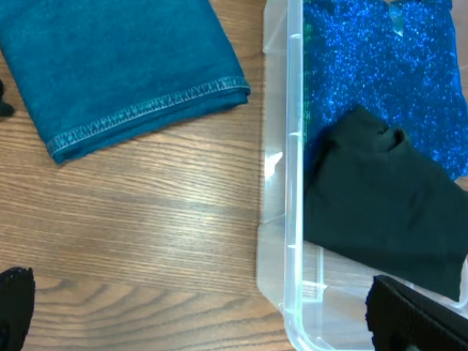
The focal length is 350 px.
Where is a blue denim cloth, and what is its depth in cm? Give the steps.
Pixel: (115, 46)
Opposite edges: (10, 69), (209, 4)
Apparent size = √((209 − 10)² + (69 − 4)²) = 209 px
Real size ≈ 20.8 cm
Depth = focal length × real size / apparent size = 350 × 20.8 / 209 = 34.8 cm
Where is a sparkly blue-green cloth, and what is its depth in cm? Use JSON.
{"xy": [381, 65], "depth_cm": 39.5}
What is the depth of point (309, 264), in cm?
37.1
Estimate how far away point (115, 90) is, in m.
0.33
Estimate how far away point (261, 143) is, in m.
0.39
